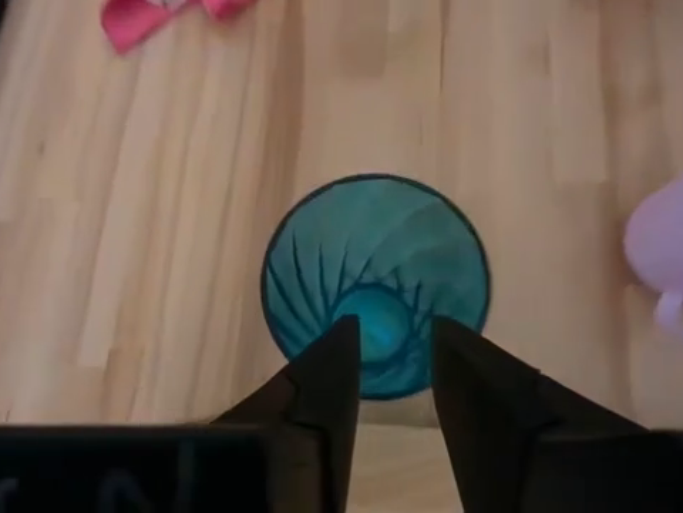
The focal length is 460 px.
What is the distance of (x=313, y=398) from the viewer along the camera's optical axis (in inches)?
2.60

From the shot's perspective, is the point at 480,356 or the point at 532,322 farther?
the point at 532,322

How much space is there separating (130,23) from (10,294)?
0.244 m

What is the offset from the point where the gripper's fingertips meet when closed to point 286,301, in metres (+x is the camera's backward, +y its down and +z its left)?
(-0.073, -0.003, 0.036)

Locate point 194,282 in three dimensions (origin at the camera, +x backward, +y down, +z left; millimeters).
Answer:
(-346, 20, 109)

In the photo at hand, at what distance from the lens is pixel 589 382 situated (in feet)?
1.021

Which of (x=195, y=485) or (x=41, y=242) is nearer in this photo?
(x=195, y=485)

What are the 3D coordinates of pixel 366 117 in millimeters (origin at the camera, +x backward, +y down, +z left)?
(-376, -113, -21)

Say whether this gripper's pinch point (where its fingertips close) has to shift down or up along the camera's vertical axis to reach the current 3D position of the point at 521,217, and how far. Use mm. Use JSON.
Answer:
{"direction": "up", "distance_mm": 50}

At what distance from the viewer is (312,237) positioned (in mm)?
187

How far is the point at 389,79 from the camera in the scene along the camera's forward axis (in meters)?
0.385

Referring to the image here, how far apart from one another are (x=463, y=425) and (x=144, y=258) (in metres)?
0.320

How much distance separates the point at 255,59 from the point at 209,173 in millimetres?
110

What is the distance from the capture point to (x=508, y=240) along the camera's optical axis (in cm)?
34.2

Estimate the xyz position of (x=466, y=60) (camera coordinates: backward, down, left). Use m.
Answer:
(-0.386, -0.166, -0.106)

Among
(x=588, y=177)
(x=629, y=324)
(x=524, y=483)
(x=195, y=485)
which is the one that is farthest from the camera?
(x=588, y=177)

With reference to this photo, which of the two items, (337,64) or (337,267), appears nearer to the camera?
(337,267)

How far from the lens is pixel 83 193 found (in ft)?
1.216

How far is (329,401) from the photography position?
2.64 inches

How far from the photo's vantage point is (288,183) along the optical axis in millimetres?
364

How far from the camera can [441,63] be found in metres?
0.387

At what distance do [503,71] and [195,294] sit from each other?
0.306m

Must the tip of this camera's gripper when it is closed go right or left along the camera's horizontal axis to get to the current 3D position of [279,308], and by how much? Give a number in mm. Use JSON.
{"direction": "left", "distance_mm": 39}

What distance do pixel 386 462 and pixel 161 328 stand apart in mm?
185

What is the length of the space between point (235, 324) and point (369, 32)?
270 mm

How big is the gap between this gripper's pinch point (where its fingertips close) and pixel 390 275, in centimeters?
7.6

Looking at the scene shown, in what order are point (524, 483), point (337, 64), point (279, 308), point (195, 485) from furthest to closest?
point (337, 64), point (279, 308), point (524, 483), point (195, 485)
